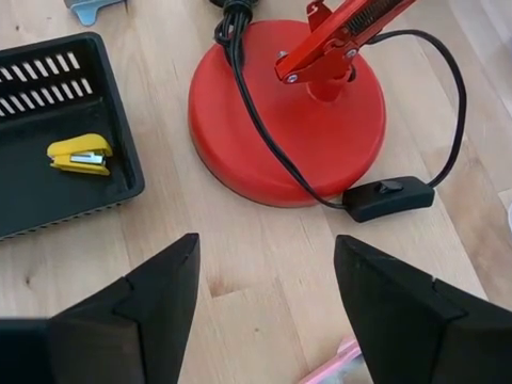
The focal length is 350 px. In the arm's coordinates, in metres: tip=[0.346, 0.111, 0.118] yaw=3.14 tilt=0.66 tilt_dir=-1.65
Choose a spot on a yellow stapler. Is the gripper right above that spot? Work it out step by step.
Yellow stapler: at (77, 154)
Where the gripper would land: (243, 276)
Error right in the image ≈ -0.113 m
Error up in the image ≈ 0.078 m
Image right, in the arm's axes = (cos(yaw), sin(yaw)) = (cos(3.14), sin(3.14)) = (-1.000, 0.002)
Image up, in the arm's axes = (-sin(yaw), cos(yaw)) = (-0.002, -1.000)
Move = error right · image right + error up · image up = -0.113 · (-1.000, 0.002) + 0.078 · (-0.002, -1.000) = (0.113, -0.078) m
Goal = tip + move = (0.346, 0.111) + (0.113, -0.078) = (0.459, 0.033) m
Length of the move = √(0.113² + (-0.078)²) = 0.137 m
Lined up (within 0.02 m)? 0.137 ≥ 0.02, so no
